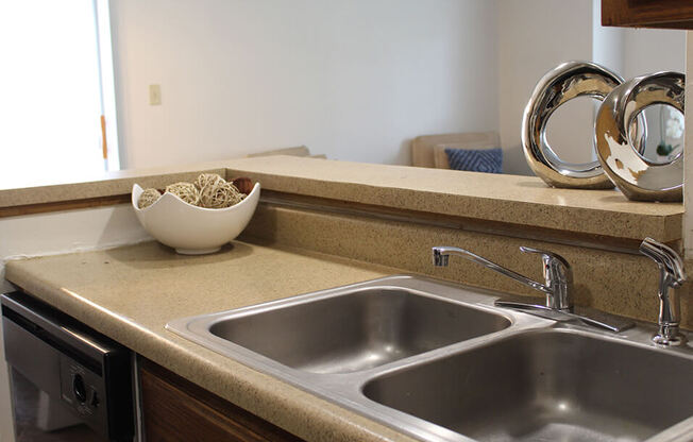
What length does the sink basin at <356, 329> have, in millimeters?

It's about 454 mm long.

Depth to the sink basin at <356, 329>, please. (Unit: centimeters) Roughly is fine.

The camera is 192 cm from the sink basin at <356, 329>.

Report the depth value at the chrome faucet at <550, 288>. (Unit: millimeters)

I'd estimate 1734 mm.

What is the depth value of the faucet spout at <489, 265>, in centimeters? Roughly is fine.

Around 178 cm.

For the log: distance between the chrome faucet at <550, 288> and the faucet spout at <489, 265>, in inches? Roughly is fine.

Straight line: 4 in.

